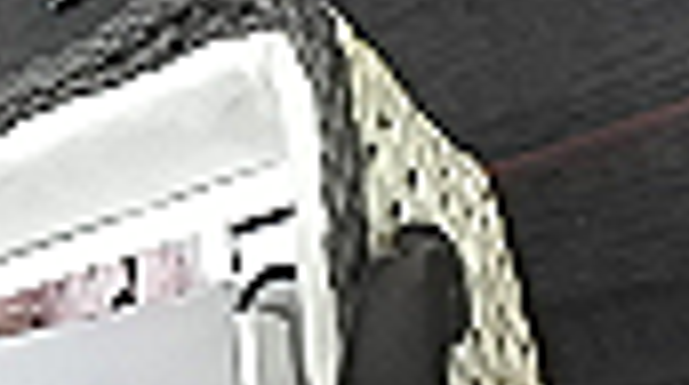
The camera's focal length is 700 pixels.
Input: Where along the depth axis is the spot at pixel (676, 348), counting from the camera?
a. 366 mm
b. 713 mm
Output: b
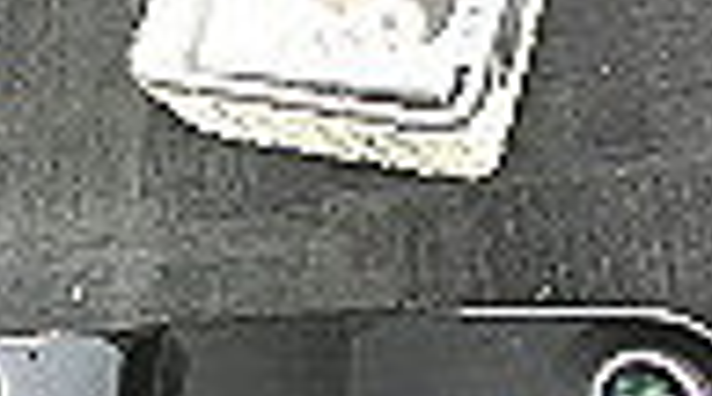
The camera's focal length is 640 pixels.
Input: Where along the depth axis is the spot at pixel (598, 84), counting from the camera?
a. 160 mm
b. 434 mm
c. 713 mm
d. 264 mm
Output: c
